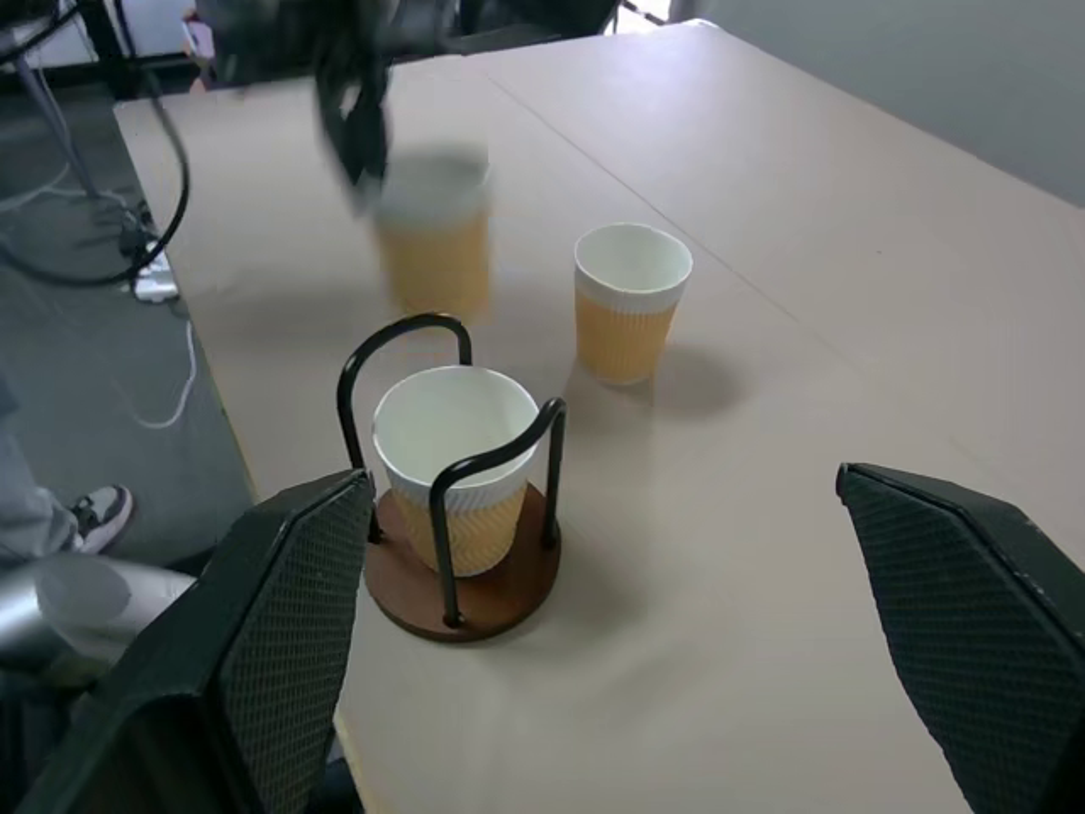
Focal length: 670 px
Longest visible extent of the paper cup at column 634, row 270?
100 millimeters
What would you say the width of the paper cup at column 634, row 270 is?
59 millimeters
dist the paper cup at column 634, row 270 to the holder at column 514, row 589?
215 millimeters
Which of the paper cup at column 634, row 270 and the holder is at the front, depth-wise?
the holder
